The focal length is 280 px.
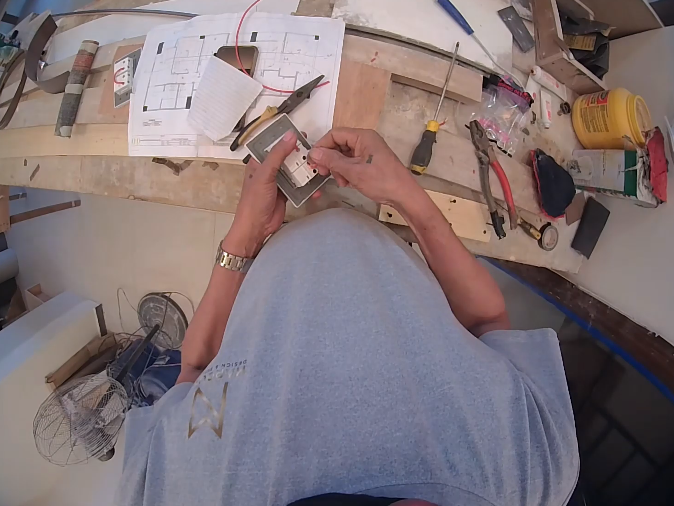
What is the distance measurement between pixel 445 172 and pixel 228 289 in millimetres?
422

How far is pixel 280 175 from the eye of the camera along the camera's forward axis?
38.0 cm

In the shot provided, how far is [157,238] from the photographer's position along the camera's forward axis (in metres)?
1.565

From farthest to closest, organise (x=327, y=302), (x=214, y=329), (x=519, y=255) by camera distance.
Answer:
(x=519, y=255), (x=214, y=329), (x=327, y=302)

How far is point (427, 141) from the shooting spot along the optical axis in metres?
0.448

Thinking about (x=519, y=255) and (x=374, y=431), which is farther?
(x=519, y=255)

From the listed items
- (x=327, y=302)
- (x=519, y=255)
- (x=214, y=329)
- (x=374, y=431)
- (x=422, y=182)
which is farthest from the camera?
(x=519, y=255)

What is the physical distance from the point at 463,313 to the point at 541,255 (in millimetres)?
426

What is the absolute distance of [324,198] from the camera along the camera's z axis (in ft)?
1.801

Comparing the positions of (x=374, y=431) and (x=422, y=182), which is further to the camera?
(x=422, y=182)

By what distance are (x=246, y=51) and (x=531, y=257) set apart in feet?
2.567

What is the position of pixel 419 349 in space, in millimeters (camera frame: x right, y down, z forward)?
(71, 83, 225)

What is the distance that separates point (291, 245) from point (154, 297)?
167.6 cm

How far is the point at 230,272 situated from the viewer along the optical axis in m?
0.367

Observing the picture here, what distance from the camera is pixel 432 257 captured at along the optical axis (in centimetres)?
37.1

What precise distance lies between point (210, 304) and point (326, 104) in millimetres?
370

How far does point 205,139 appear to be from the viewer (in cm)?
44.6

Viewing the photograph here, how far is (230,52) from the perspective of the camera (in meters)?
0.386

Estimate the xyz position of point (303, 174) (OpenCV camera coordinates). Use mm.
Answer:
(-46, -108, 377)

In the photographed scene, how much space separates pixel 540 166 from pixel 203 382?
0.688 metres

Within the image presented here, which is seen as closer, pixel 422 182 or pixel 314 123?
pixel 314 123

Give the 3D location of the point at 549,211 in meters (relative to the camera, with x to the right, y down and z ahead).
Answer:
(0.484, -0.091, 0.502)

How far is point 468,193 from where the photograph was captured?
0.546m
